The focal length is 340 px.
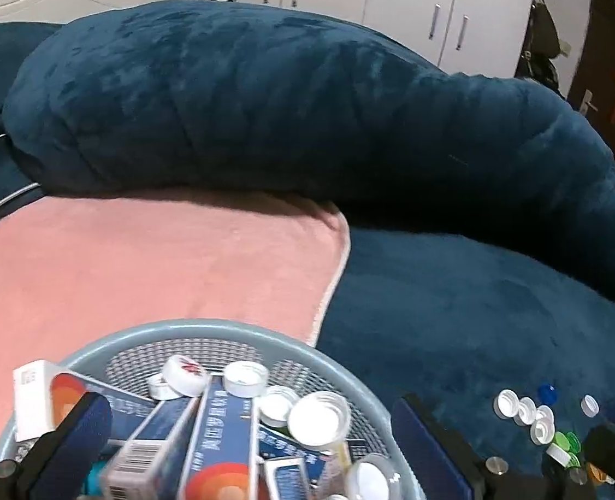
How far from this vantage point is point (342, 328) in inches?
13.50

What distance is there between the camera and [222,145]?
16.65 inches

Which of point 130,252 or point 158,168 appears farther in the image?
point 158,168

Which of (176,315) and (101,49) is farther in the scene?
(101,49)

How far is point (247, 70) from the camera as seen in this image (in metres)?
0.404

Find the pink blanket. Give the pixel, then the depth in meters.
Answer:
(147, 264), 0.354 meters

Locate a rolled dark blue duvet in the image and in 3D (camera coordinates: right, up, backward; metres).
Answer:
(284, 100), at (-0.024, 0.193, -0.403)

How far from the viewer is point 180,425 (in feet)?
0.507

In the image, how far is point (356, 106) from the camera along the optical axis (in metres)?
0.403

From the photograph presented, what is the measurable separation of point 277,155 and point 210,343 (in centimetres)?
28.9

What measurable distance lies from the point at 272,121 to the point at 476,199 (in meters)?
0.332

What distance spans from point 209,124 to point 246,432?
373 mm

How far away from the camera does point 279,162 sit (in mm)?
439

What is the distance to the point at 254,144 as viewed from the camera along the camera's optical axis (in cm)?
42.2

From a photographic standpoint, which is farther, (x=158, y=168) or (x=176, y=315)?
(x=158, y=168)

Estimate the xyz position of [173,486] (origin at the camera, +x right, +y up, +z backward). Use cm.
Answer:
(-5.9, -10.8, -11.8)

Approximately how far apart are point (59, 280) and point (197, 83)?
306 mm

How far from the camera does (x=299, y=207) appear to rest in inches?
20.46

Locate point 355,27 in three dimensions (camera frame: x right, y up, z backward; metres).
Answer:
(0.096, 0.380, -0.480)

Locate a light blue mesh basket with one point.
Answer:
(202, 330)
